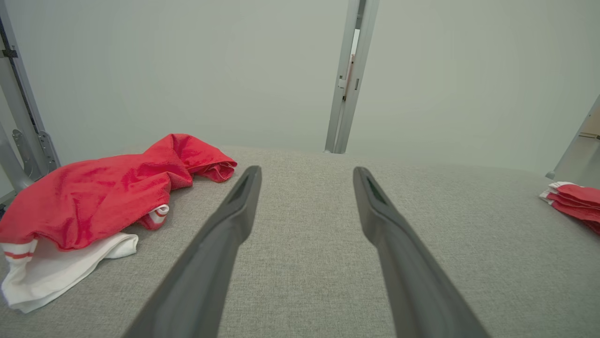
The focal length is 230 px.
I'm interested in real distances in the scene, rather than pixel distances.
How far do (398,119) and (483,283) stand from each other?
2.073 feet

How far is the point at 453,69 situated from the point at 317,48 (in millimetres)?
450

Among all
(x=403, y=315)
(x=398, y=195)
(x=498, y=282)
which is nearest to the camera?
(x=403, y=315)

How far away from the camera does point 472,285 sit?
0.782 ft

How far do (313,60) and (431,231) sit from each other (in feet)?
1.906

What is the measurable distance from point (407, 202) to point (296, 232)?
190mm

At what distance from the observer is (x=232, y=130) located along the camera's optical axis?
2.570 feet

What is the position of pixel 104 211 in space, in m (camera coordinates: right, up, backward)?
(-0.201, -0.052, -0.230)

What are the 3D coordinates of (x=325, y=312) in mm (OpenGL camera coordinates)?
(23, -136, -202)

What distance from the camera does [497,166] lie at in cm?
90.4

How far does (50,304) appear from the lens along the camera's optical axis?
7.03 inches

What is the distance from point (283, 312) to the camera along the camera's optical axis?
0.652ft

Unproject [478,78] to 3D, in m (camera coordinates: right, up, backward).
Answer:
(0.597, 0.276, -0.744)

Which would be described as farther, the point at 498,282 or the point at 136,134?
the point at 136,134

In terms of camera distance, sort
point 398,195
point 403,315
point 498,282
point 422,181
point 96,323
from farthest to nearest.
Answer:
1. point 422,181
2. point 398,195
3. point 498,282
4. point 96,323
5. point 403,315

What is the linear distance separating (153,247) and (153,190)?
63 millimetres

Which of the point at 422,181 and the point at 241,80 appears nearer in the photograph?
the point at 422,181

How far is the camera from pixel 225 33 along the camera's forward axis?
652 millimetres

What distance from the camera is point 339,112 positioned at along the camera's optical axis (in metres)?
0.780

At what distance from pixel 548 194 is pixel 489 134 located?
19.84 inches

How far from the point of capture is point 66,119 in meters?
0.728

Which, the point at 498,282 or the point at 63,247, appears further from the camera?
the point at 498,282

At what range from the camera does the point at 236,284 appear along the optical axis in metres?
0.215
